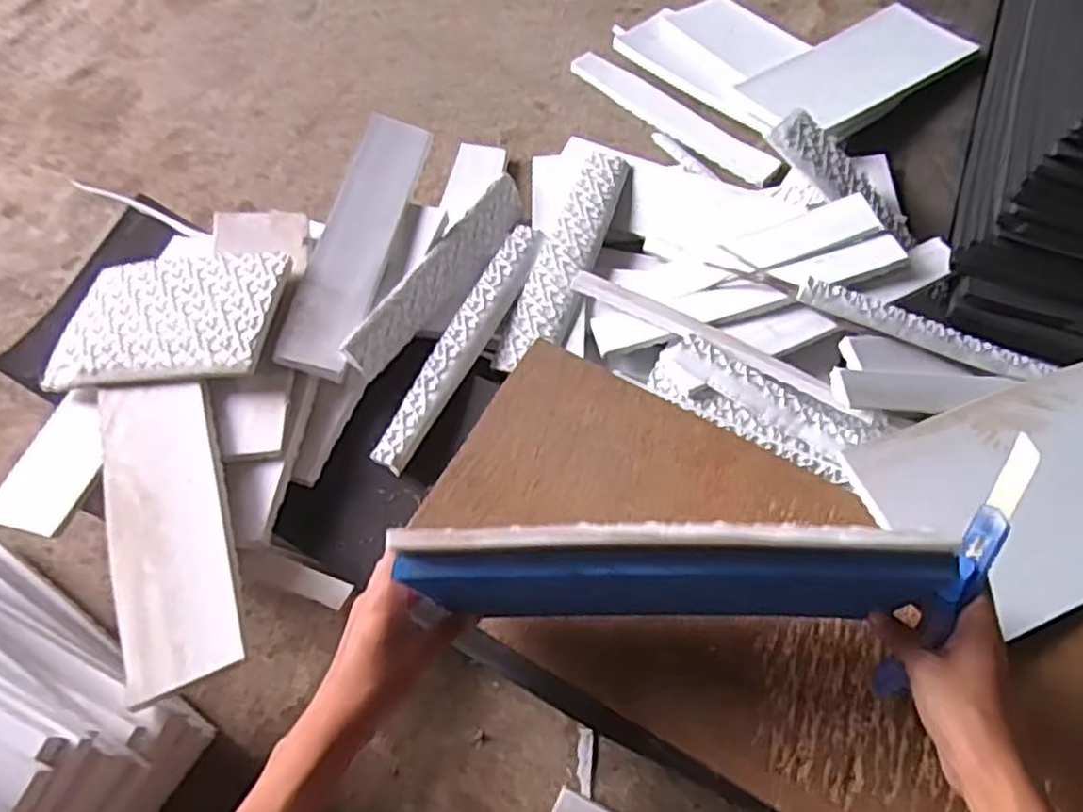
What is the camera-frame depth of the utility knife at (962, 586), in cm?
42.6
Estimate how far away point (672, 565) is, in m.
0.41
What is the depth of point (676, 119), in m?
0.83
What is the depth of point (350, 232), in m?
0.62
